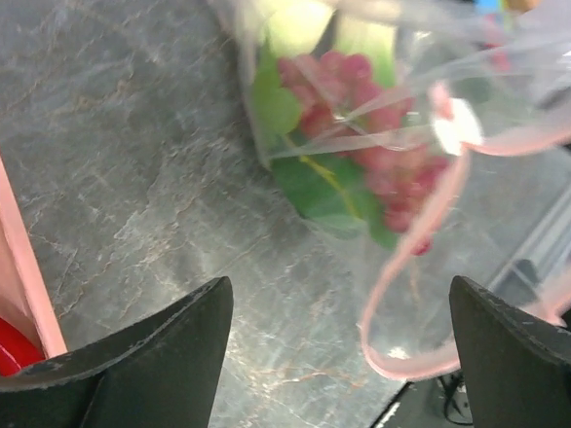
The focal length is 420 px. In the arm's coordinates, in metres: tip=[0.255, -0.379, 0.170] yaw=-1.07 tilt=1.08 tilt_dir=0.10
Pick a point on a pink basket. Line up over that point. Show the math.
Pink basket: at (5, 289)
Going straight down, the gripper lands at: (197, 276)
Error right in the picture ≈ -0.100 m
Error up in the picture ≈ -0.004 m
Picture right, in the arm's axes = (cos(yaw), sin(yaw)) = (cos(-1.07), sin(-1.07)) = (0.480, -0.877)
Picture up, in the arm's axes = (-sin(yaw), cos(yaw)) = (0.877, 0.480)
Move = error right * picture right + error up * picture up = -0.100 * (0.480, -0.877) + (-0.004) * (0.877, 0.480) = (-0.052, 0.086) m
Target = tip + move = (0.255, -0.379) + (-0.052, 0.086) = (0.203, -0.293) m
Length of the move = sqrt((-0.052)^2 + 0.086^2) = 0.100 m
Already lined up (within 0.02 m)? 0.100 >= 0.02, so no
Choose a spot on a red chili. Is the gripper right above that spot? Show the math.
Red chili: at (11, 350)
Going straight down, the gripper lands at: (197, 276)
Error right in the picture ≈ -0.097 m
Error up in the picture ≈ -0.033 m
Picture right, in the arm's axes = (cos(yaw), sin(yaw)) = (cos(-1.07), sin(-1.07)) = (0.480, -0.877)
Picture up, in the arm's axes = (-sin(yaw), cos(yaw)) = (0.877, 0.480)
Move = error right * picture right + error up * picture up = -0.097 * (0.480, -0.877) + (-0.033) * (0.877, 0.480) = (-0.076, 0.069) m
Target = tip + move = (0.255, -0.379) + (-0.076, 0.069) = (0.179, -0.310) m
Length of the move = sqrt((-0.076)^2 + 0.069^2) = 0.103 m
Lined up (within 0.02 m)? 0.103 >= 0.02, so no
